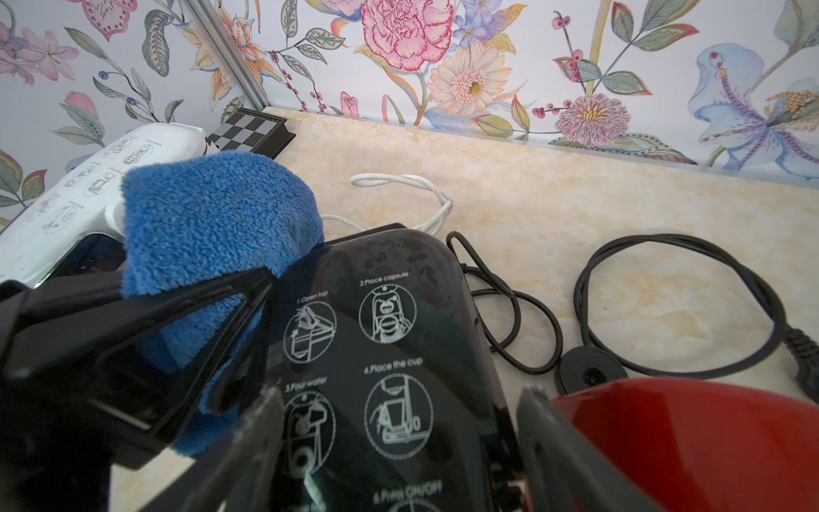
Give the along-axis distance from the fingertip plane to the blue microfibre cloth at [220, 214]. [centimetres] Round it. 5 centimeters from the fingertips.
How should I move, left or right, to get my gripper in line with the blue microfibre cloth at [220, 214]? I'm going with left.
